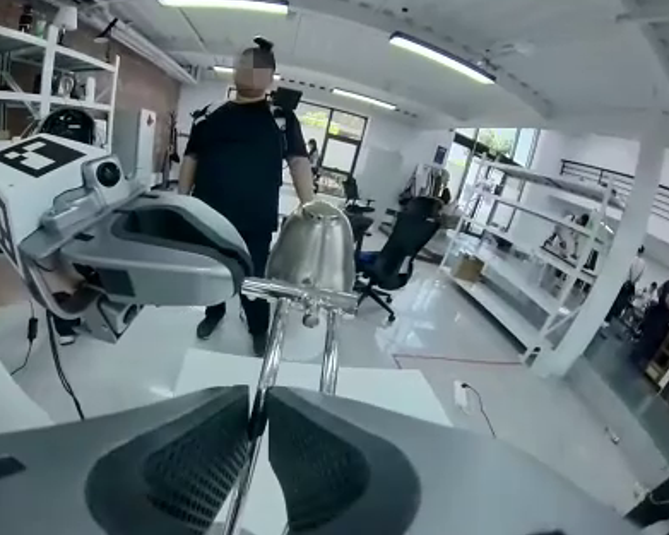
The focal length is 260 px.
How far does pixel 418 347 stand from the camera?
2.325m

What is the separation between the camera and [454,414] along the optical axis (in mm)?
1697

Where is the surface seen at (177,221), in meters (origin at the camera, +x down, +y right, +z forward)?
(-0.033, -0.111, 0.159)

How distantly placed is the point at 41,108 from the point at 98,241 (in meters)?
2.216

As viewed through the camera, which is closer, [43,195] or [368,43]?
[43,195]

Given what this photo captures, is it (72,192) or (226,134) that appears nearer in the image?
(72,192)

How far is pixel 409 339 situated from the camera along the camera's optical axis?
240.5 centimetres

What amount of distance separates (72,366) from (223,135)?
1509 mm

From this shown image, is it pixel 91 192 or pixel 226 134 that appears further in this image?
pixel 226 134

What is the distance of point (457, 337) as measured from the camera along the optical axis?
265.7 centimetres

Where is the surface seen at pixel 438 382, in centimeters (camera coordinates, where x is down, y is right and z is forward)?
(87.5, 83.7, 197.1)

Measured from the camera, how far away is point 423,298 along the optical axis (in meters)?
3.297

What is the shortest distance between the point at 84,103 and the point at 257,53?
73.48 inches

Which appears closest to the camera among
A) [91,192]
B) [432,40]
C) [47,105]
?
[91,192]

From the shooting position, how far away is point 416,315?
2.833 meters

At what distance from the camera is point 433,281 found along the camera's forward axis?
154.91 inches

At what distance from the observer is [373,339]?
2.262m

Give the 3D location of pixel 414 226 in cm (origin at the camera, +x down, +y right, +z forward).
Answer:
(-31.9, 64.7, 210.1)

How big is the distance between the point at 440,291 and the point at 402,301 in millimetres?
912

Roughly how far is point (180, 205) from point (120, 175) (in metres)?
0.059

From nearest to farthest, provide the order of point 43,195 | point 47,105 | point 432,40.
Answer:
1. point 43,195
2. point 47,105
3. point 432,40

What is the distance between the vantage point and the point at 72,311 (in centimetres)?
12.1

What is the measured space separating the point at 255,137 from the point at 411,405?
1130mm
